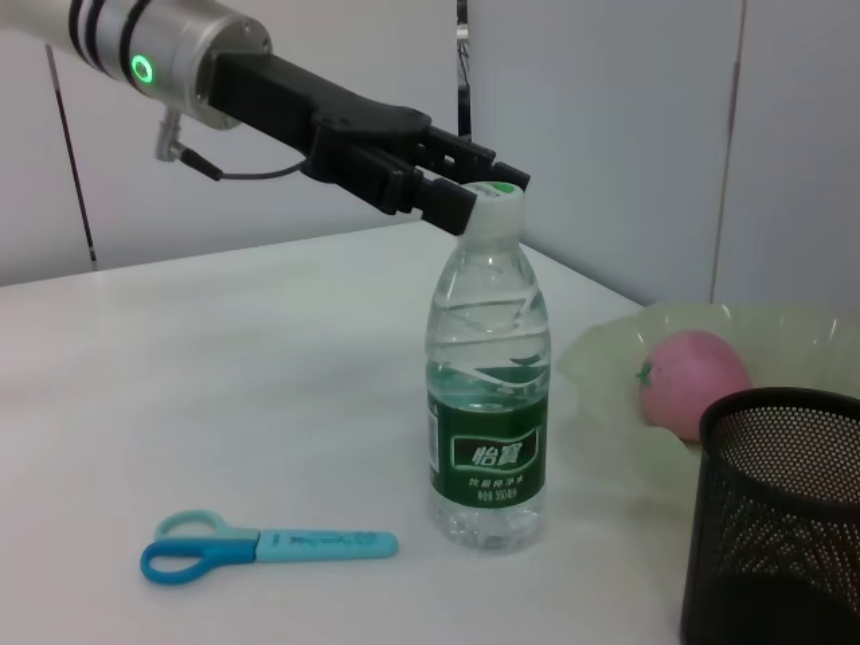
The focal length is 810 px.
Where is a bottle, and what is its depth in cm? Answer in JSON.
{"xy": [488, 328], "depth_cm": 36.0}
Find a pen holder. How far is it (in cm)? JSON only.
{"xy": [774, 551], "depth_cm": 28.5}
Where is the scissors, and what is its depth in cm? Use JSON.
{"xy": [231, 544], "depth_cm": 40.4}
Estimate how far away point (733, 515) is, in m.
0.294
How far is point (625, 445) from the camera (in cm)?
45.2
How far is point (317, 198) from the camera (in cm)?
88.8
